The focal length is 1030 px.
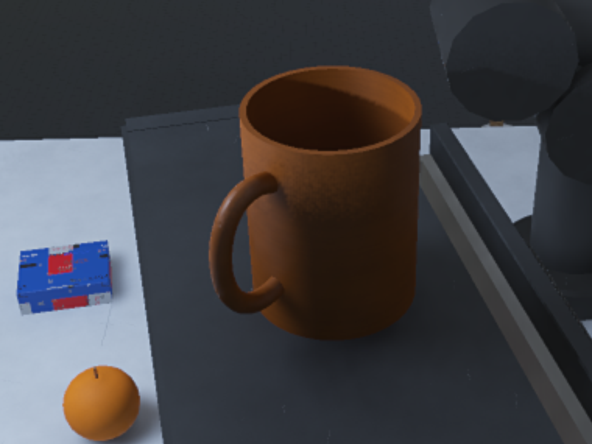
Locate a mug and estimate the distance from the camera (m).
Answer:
(324, 203), 0.444 m

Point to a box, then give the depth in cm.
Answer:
[64, 278], 97.5 cm

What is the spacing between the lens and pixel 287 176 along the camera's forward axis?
0.44 meters

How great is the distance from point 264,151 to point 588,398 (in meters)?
0.20

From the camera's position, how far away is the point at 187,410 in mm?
457

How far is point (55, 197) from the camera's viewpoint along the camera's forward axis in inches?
44.73

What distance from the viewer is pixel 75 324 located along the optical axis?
0.96 meters

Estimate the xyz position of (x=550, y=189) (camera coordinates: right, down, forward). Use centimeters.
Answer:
(22.6, -2.9, 90.0)

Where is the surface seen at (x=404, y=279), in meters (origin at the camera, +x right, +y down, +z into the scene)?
(0.052, 0.028, 0.489)

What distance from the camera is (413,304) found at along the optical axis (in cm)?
50.8

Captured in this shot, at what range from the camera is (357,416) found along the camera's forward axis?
44.9 centimetres

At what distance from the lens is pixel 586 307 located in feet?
3.02

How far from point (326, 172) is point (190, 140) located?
0.744ft

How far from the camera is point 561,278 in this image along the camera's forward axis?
3.051 feet
